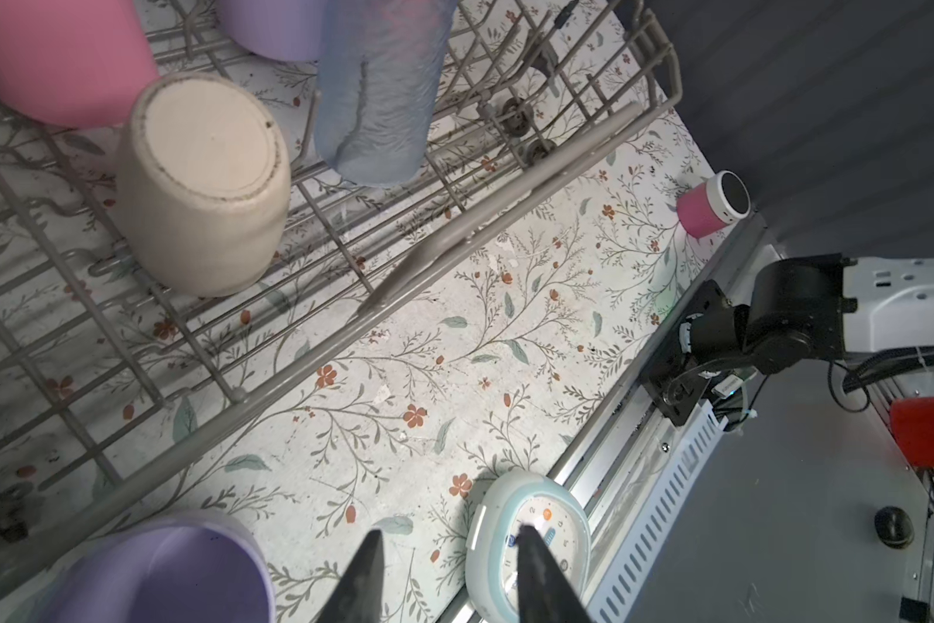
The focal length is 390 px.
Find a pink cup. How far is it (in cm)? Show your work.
Location: (713, 205)
Opposite edges: (702, 183), (723, 226)
Size in the image = √((723 - 702)² + (226 - 183)²) = 48 px
Physical size ≈ 5.7 cm
Depth = focal length · physical size / size in the image = 390 · 5.7 / 48 = 46.3 cm
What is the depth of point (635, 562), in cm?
36.5
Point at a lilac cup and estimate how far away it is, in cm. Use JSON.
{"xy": [163, 606], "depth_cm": 21.4}
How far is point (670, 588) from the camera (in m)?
0.375
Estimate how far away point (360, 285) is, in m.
0.292
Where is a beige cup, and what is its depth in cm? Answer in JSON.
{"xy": [198, 213], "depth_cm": 14.8}
